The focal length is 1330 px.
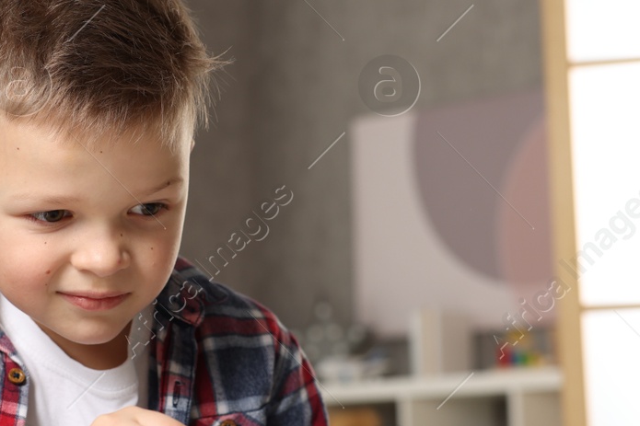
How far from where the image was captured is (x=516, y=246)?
3.58 m

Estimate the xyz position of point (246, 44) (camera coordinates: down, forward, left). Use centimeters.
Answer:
(-53, 423, 24)

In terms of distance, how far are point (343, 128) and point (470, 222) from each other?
559 mm

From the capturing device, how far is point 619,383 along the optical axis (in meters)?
3.01

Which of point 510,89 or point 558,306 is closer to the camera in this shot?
point 558,306

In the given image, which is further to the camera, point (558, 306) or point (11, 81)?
point (558, 306)

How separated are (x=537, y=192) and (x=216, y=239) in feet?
3.26

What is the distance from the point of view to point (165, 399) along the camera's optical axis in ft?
3.69

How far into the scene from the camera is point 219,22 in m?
4.12

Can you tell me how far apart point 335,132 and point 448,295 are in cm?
67

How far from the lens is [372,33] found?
400 cm

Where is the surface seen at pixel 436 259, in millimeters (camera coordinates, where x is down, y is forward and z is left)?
(132, 3729, -321)

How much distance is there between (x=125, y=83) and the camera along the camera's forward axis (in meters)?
1.02

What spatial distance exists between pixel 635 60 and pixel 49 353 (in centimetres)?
229

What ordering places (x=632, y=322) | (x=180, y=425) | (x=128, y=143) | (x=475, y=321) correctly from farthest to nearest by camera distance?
(x=475, y=321) → (x=632, y=322) → (x=128, y=143) → (x=180, y=425)

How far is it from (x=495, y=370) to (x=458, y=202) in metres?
0.51

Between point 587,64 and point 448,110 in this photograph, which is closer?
point 587,64

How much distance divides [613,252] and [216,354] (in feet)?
6.73

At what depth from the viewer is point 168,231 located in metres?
1.01

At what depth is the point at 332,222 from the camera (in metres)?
4.02

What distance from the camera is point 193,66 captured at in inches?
44.2

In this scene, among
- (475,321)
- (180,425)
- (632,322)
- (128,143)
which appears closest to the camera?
(180,425)

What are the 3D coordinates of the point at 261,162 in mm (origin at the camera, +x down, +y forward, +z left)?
(-160, 4217, 188)
